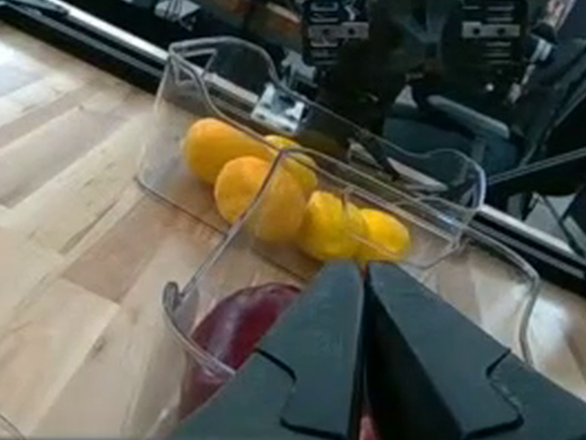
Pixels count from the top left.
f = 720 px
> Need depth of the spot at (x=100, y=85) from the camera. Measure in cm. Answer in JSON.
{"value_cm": 70.3}
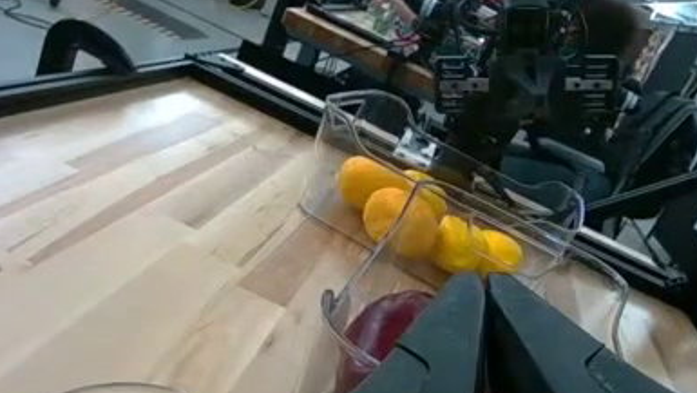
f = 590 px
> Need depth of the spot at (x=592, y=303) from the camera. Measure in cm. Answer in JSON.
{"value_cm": 63.4}
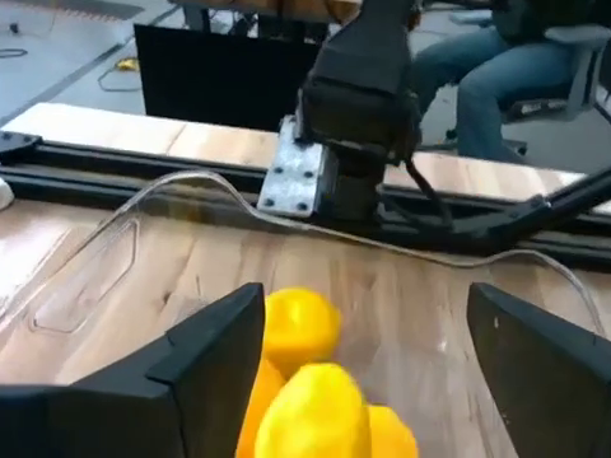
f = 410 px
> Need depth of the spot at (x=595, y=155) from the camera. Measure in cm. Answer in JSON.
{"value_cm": 241.3}
